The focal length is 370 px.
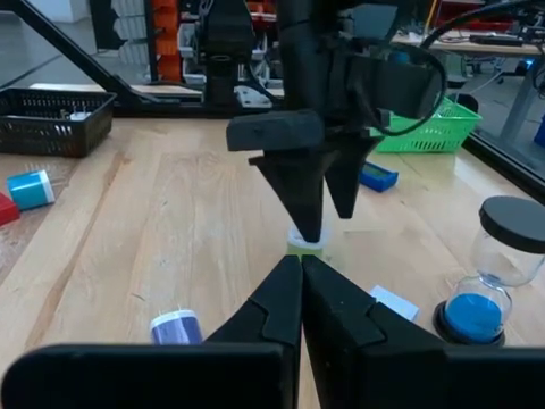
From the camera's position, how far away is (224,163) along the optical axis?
467 mm

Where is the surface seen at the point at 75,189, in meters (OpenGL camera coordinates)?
(-0.213, 0.017, -0.392)

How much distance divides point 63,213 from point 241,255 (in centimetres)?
18.3

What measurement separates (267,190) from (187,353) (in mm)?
386

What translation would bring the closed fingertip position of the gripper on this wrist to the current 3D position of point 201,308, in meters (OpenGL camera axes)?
(-0.060, -0.057, -0.159)

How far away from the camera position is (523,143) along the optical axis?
2797 mm

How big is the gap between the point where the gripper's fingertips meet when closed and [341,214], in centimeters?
23.8

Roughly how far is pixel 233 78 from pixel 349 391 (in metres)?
0.571

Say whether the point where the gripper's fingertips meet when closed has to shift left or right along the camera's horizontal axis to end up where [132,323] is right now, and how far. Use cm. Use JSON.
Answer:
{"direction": "left", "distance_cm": 10.5}

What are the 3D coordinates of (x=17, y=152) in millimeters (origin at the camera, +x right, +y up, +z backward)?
(-316, 64, -446)

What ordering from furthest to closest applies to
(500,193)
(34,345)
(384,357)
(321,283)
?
(500,193)
(34,345)
(321,283)
(384,357)

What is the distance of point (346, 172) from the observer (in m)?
0.330

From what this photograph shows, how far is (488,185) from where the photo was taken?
46.2 cm

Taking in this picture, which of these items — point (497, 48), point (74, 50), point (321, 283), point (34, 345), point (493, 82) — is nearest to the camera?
point (321, 283)

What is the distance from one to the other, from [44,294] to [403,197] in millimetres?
364

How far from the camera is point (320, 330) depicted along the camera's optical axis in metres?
0.078

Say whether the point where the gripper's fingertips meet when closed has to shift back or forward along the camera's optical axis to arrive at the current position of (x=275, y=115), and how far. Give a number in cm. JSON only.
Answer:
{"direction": "forward", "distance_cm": 11.7}

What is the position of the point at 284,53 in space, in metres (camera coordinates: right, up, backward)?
(0.008, 0.110, -0.269)

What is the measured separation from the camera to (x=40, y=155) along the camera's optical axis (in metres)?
0.448

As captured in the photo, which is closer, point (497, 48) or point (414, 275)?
point (414, 275)

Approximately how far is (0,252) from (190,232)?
0.516ft

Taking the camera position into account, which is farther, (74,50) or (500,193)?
(74,50)

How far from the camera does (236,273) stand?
302mm

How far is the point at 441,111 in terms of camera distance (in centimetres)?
54.8

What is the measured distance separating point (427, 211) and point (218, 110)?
1.180 ft

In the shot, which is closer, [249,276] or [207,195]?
[249,276]

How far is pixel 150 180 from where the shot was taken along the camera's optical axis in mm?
420
